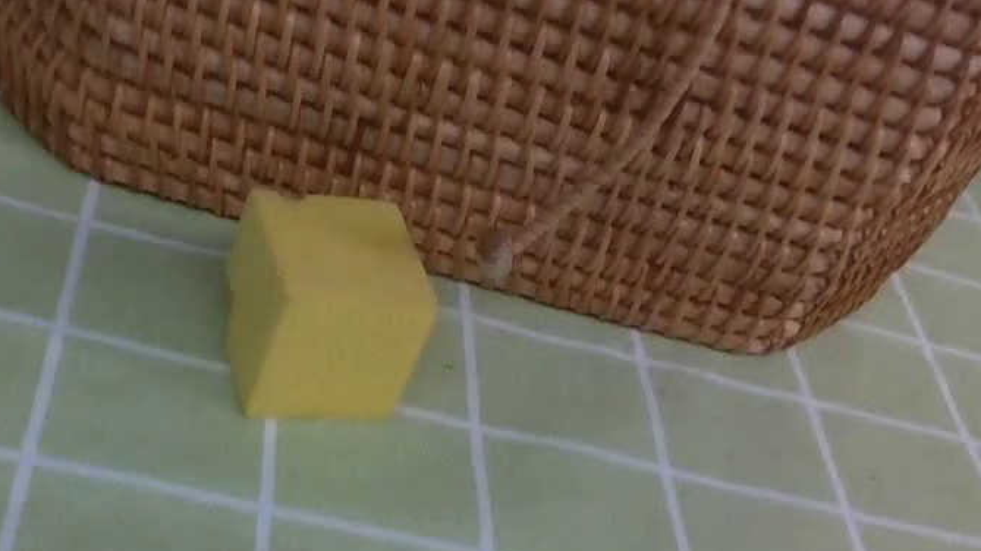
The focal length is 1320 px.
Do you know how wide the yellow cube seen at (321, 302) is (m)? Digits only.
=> 0.045
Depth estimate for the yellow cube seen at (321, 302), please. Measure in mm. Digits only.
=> 264
